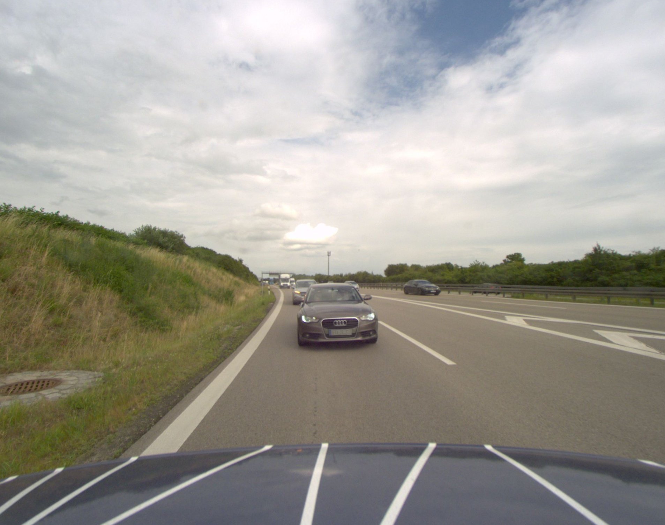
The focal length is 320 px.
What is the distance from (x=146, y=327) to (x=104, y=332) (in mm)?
1515

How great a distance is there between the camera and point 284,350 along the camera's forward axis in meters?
7.44

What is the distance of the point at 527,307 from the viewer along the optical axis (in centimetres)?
1651

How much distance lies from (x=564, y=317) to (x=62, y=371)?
15534 mm

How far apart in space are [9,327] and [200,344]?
13.3ft

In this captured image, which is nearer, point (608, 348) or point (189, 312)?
point (608, 348)

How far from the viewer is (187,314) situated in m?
14.5

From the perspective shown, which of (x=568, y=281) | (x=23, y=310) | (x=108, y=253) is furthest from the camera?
(x=568, y=281)

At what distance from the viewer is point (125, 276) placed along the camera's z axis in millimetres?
13074

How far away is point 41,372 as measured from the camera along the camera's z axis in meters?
5.79

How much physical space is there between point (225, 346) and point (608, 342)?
374 inches

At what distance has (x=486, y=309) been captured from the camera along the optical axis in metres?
15.8

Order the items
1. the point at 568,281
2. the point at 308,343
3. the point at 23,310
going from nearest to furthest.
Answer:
the point at 308,343 < the point at 23,310 < the point at 568,281

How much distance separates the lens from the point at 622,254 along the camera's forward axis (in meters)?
37.7

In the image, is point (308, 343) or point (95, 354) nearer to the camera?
point (308, 343)

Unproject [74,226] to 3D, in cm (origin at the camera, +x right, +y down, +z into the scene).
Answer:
(-2192, -300, 2674)

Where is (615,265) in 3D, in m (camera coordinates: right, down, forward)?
(31.90, 0.44, 36.64)

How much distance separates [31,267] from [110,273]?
8.65 ft

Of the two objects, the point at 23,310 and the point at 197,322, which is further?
the point at 197,322

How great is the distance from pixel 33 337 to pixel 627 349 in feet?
43.5

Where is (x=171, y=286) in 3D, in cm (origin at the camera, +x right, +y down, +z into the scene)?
(-977, 149, 1894)

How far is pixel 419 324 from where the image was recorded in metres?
11.4

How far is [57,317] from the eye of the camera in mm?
8573
